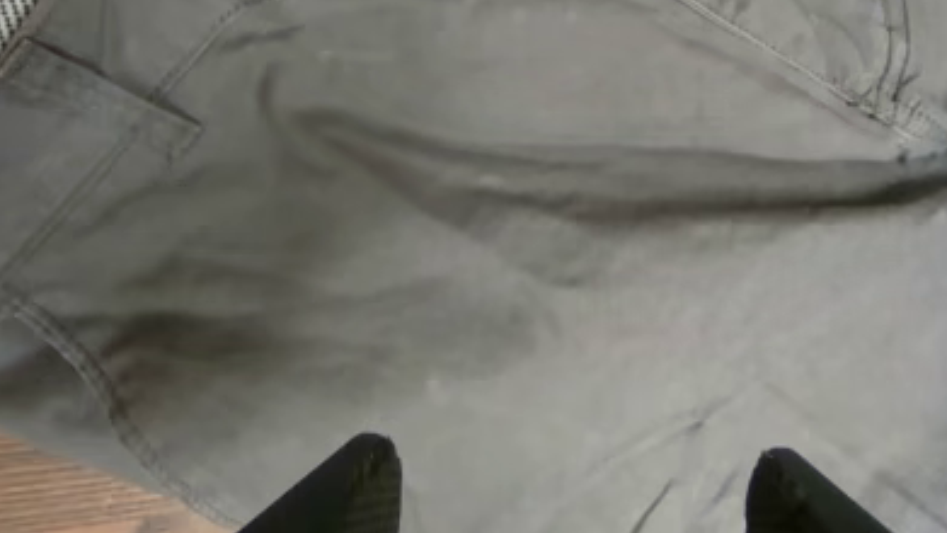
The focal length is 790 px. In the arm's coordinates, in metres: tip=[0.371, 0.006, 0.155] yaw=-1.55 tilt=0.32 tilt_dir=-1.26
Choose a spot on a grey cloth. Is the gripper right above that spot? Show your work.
Grey cloth: at (497, 132)
Spot straight below the gripper: (415, 126)
Gap right in the image ≈ 0.026 m
Gap up in the image ≈ -0.004 m
Image right, in the arm's axes = (cos(yaw), sin(yaw)) = (cos(-1.55), sin(-1.55)) = (0.021, -1.000)
Image up, in the arm's axes = (-sin(yaw), cos(yaw)) = (1.000, 0.021)
Move = gap right * image right + gap up * image up = 0.026 * (0.021, -1.000) + (-0.004) * (1.000, 0.021) = (-0.003, -0.026) m
New position = tip + move = (0.371, 0.006) + (-0.003, -0.026) = (0.368, -0.020) m
Distance to move = sqrt((-0.003)^2 + (-0.026)^2) = 0.026 m
Lined up (within 0.02 m)? 0.026 >= 0.02, so no
